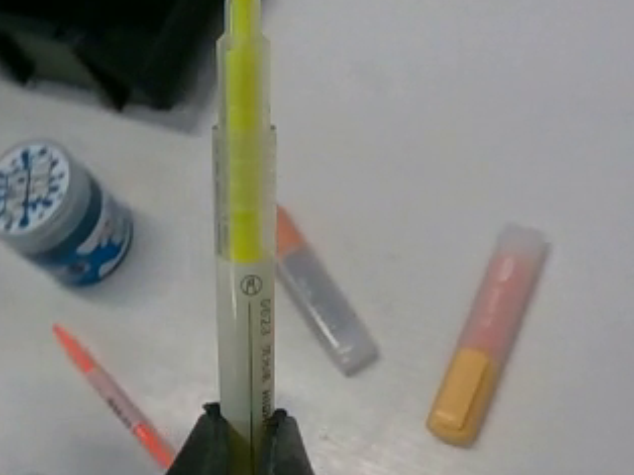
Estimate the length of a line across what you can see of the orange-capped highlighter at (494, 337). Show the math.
Real span: about 2.4 cm
Edge pixels: (466, 326), (511, 344)
Apparent span = sqrt((511 - 466)^2 + (344 - 326)^2) = 48 px
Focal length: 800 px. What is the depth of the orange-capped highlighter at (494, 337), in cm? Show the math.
Distance from the camera = focal length * real span / apparent span = 800 * 2.4 / 48 = 40.0 cm
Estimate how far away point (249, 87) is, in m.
0.120
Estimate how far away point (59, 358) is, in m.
0.484
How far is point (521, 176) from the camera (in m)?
0.432
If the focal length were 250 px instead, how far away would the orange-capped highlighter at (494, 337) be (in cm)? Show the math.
Distance from the camera = focal length * real span / apparent span = 250 * 2.4 / 48 = 12.5 cm
